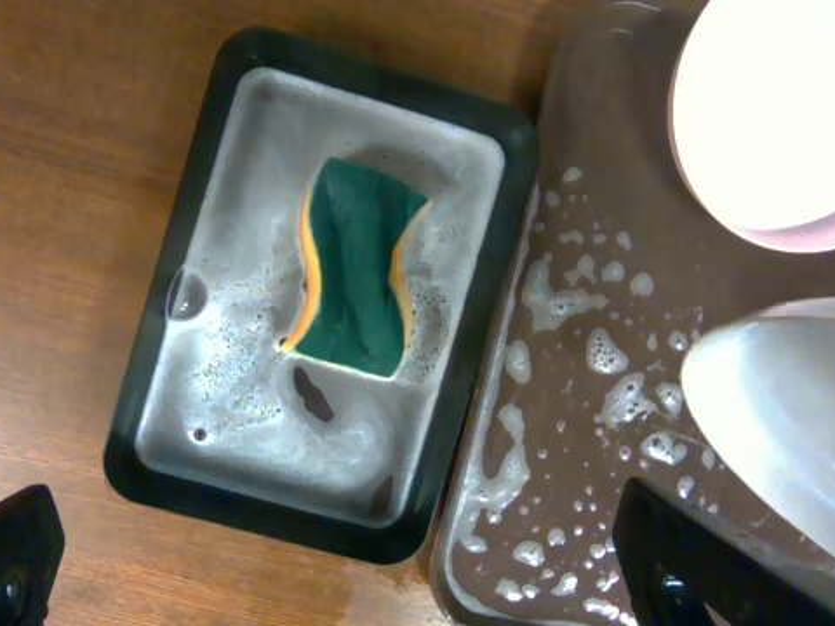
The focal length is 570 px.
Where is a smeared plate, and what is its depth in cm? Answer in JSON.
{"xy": [794, 122], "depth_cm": 36.3}
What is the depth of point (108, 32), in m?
0.34
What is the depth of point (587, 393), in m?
0.36
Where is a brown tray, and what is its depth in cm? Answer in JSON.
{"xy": [567, 400], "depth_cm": 36.3}
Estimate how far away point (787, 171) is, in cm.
36.6
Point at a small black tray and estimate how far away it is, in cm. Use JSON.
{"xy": [159, 374], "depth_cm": 34.1}
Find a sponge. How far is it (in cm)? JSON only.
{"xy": [359, 270], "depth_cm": 31.8}
